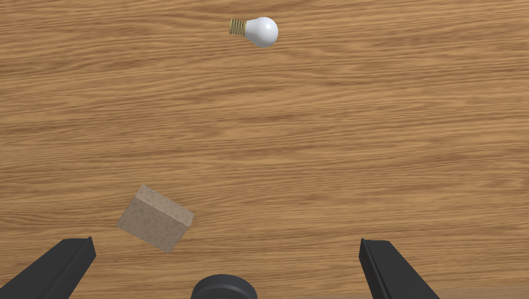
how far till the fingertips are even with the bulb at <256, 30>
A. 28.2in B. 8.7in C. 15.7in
B

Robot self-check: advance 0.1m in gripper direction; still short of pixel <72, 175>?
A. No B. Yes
B

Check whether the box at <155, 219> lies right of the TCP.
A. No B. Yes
A

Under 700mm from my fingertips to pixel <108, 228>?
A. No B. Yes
B

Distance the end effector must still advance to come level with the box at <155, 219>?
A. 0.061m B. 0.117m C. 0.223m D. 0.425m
C

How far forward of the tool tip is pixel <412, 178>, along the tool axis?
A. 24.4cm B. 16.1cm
A

